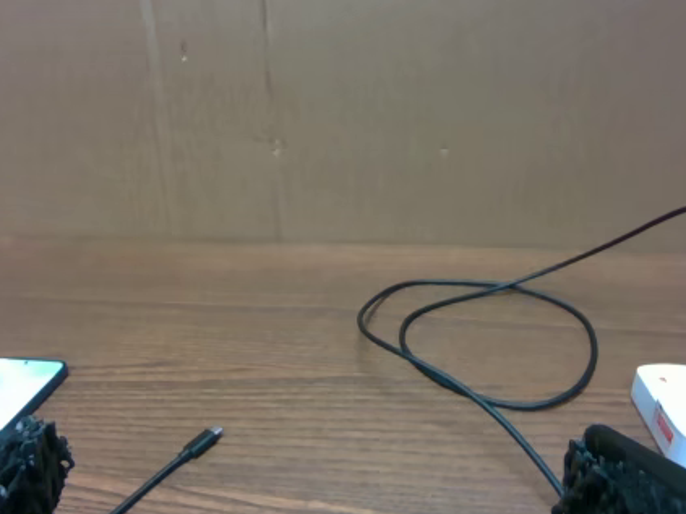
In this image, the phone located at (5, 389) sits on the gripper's left.
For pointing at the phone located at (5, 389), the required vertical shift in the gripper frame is down.
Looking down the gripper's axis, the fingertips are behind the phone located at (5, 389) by 25 centimetres.
